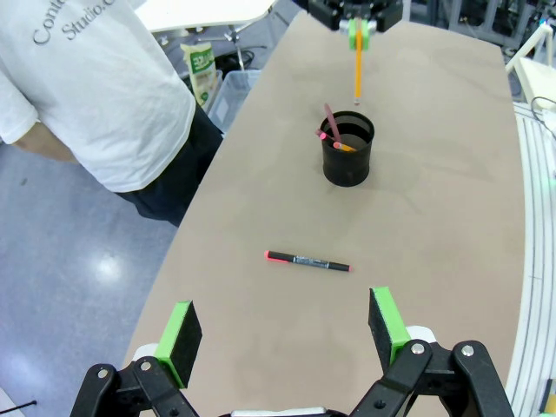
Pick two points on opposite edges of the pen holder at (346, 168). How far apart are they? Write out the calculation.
Physical span ~ 12.6 cm
Edges: (341, 186), (351, 111)
Span in pixels = sqrt((351 - 341)**2 + (186 - 111)**2) = 76 px
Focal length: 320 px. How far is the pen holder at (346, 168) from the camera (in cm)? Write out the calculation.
Distance from the camera = focal length * physical span / span in pixels = 320 * 12.6 / 76 = 53.1 cm
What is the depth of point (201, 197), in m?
0.570
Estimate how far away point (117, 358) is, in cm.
140.8
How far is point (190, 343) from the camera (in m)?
0.124
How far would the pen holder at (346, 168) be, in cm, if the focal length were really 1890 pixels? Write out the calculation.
Distance from the camera = focal length * physical span / span in pixels = 1890 * 12.6 / 76 = 313.3 cm
